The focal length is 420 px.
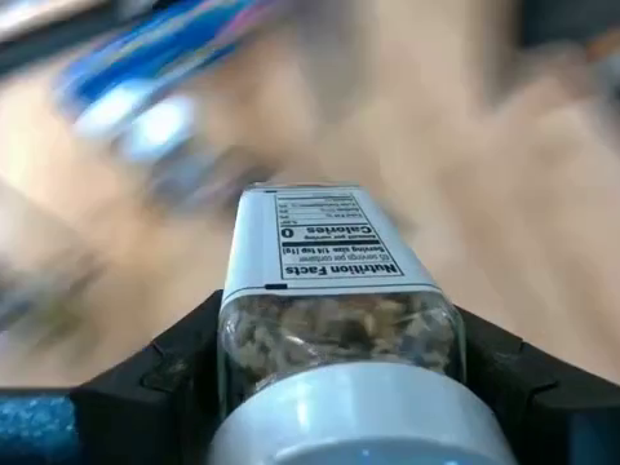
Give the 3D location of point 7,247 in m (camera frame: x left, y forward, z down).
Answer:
(0.344, 0.448, 0.017)

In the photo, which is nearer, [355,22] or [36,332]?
[36,332]

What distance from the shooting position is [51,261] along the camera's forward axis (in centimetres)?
42.9

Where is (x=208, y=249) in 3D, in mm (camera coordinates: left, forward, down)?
(101, 408, 17)

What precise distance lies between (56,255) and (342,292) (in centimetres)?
45.5

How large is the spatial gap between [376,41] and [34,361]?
490 millimetres

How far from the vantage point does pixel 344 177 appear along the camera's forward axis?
1.392 feet

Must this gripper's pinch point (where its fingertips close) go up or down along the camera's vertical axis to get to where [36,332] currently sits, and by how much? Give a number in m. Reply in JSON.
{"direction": "down", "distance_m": 0.066}

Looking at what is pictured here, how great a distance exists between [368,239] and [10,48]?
746 millimetres

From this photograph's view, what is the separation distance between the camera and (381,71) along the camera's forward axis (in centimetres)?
48.5

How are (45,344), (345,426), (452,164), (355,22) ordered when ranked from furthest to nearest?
(355,22)
(452,164)
(45,344)
(345,426)

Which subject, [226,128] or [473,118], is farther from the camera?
[226,128]

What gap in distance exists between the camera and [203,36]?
498 millimetres

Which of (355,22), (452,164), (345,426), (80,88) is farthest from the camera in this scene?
(355,22)

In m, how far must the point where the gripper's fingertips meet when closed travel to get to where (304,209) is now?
0.027

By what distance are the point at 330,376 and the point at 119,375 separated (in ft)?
0.104

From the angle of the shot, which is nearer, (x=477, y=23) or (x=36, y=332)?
(x=36, y=332)

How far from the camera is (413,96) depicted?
0.460m

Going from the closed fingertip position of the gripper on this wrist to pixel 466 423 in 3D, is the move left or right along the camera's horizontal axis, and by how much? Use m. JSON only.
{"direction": "right", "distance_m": 0.019}

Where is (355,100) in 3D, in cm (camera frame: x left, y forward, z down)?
(-5.0, 47.0, -14.7)

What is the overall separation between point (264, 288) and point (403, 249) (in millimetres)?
33

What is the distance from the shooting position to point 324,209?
11.5cm

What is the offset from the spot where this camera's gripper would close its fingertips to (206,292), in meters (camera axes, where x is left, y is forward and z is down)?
(0.100, 0.277, 0.036)

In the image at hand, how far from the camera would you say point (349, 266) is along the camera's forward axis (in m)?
0.084

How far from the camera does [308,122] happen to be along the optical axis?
46.6 centimetres

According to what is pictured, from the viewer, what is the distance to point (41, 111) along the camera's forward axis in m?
0.549

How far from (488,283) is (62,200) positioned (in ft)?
1.500
